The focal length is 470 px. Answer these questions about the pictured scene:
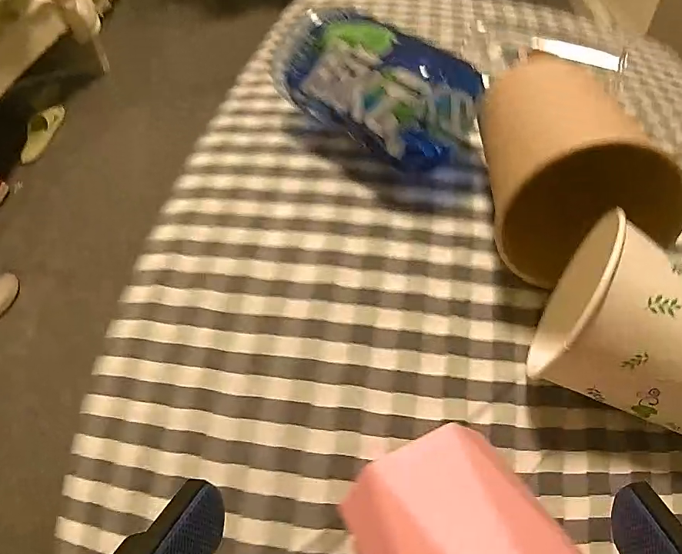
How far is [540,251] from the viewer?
0.656 ft

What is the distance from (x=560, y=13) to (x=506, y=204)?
37.3 centimetres

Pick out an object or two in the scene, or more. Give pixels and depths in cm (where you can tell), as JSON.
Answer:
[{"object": "white leaf-print paper cup", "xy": [650, 339], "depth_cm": 12.5}, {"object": "brown paper cup", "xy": [573, 161]}, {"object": "blue-labelled bottle", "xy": [381, 92], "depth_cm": 20.8}, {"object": "checked table", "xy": [296, 317], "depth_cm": 20.0}]

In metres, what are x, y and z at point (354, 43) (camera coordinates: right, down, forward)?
(0.003, -0.118, 0.218)

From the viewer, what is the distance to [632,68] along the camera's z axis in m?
0.335

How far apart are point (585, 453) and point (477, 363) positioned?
0.188 feet

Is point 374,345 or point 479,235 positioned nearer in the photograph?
point 374,345

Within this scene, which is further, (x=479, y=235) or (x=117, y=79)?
(x=117, y=79)

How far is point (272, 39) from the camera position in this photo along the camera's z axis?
1.180 ft

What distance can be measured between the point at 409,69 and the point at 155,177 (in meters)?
0.947

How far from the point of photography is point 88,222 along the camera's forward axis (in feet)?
3.150

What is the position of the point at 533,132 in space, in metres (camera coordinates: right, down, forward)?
(0.071, -0.058, 0.166)

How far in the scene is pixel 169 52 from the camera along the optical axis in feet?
4.586

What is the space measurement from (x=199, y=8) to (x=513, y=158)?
189.3cm

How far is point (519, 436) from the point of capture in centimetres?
16.4

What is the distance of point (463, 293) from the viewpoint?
0.668 feet

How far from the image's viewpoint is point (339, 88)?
22.5 centimetres
